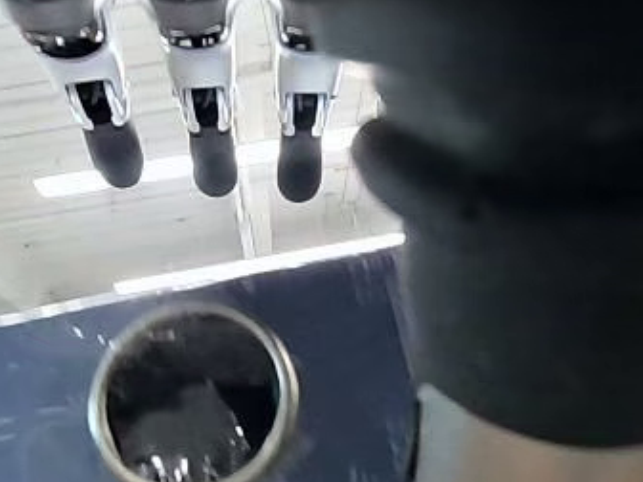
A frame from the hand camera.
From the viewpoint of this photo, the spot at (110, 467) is 4.2 in away.
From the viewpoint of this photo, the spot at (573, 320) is 1.8 in away.
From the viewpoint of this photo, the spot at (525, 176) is 1.7 in away.
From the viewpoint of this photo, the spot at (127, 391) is 4.5 in away.
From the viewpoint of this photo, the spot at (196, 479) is 4.2 in away.
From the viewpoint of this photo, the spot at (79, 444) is 4.5 in away.
